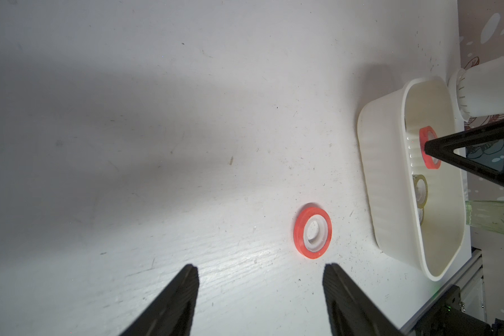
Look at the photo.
Measure the sideways offset of the storage box seen at (x=380, y=180) from the jaws.
a) 15.5 cm right b) 15.5 cm left
-> a
Guess how far the storage box seen at (x=380, y=180) is from the lens.
a) 8.7 cm b) 24.7 cm c) 17.4 cm d) 12.3 cm
-> b
